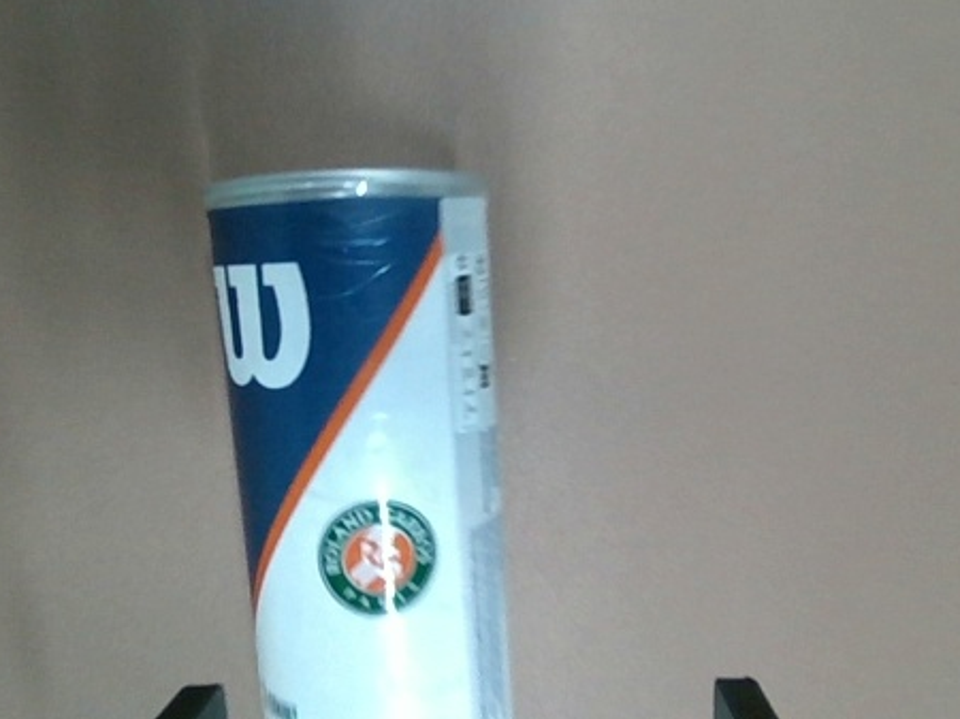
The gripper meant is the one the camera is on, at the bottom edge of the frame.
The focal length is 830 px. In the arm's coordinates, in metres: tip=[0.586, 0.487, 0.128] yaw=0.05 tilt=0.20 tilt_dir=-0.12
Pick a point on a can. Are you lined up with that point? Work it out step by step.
Can: pixel (348, 269)
Spot straight below the gripper: (460, 651)
Error right in the image ≈ -0.021 m
Error up in the image ≈ 0.084 m
Image right, in the arm's axes = (cos(yaw), sin(yaw)) = (cos(0.05), sin(0.05)) = (0.999, 0.050)
Image up, in the arm's axes = (-sin(yaw), cos(yaw)) = (-0.050, 0.999)
Move = error right × image right + error up × image up = -0.021 × (0.999, 0.050) + 0.084 × (-0.050, 0.999) = (-0.025, 0.083) m
Goal = tip + move = (0.586, 0.487) + (-0.025, 0.083) = (0.561, 0.570) m
Length of the move = √((-0.025)² + 0.083²) = 0.087 m
Lined up (within 0.02 m)? 0.087 ≥ 0.02, so no
